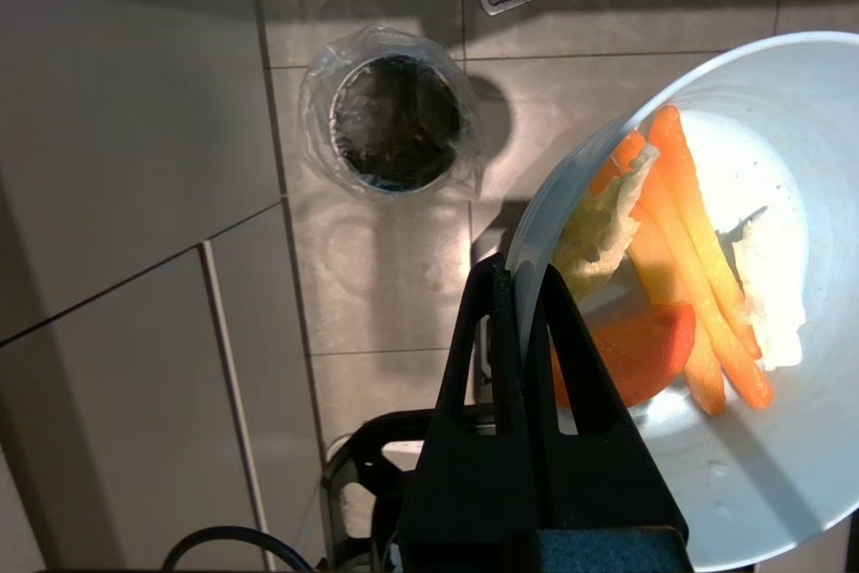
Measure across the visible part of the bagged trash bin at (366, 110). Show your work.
Real size ≈ 25.3 cm
Opposite edges: (299, 110), (475, 112)
Apparent size = √((475 - 299)² + (112 - 110)²) = 176 px
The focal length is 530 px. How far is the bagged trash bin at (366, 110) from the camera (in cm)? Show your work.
Distance = focal length · real size / apparent size = 530 · 25.3 / 176 = 76.2 cm
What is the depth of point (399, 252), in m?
1.109
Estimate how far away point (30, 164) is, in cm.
39.5
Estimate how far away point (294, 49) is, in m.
0.963
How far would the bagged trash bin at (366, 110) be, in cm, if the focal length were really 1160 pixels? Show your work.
Distance = focal length · real size / apparent size = 1160 · 25.3 / 176 = 166.8 cm
